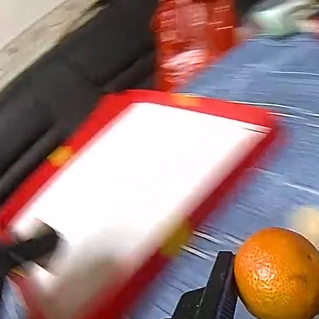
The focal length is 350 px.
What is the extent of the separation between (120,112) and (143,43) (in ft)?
2.919

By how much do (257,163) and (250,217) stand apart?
0.056m

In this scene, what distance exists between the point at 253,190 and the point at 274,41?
287 millimetres

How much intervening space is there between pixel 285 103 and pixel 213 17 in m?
0.633

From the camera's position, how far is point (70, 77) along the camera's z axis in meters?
1.210

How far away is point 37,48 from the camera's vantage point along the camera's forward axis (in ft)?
4.423

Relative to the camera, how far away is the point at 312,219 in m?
0.213

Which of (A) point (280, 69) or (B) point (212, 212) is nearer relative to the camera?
(B) point (212, 212)

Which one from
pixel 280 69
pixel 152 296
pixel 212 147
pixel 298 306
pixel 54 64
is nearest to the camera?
pixel 298 306

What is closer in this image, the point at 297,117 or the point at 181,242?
the point at 181,242

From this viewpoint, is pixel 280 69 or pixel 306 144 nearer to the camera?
pixel 306 144

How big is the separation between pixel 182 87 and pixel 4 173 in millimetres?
894

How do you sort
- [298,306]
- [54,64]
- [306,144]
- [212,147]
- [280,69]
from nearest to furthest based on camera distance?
[298,306], [306,144], [212,147], [280,69], [54,64]

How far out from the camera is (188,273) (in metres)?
0.244

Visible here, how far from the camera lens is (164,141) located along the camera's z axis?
0.391 m

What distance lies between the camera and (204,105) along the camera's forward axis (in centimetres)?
39.0

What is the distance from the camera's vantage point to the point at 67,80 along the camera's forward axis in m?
1.206

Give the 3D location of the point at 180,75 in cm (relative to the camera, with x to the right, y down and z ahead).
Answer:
(5.2, -24.0, 99.0)

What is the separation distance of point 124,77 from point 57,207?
917 mm

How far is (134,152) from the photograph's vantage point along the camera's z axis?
1.335 ft

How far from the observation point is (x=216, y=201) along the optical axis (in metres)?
0.260

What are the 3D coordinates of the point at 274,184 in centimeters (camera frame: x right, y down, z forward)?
(8.9, 1.9, 26.1)

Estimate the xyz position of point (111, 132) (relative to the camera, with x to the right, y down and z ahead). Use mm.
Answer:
(-68, -36, 482)
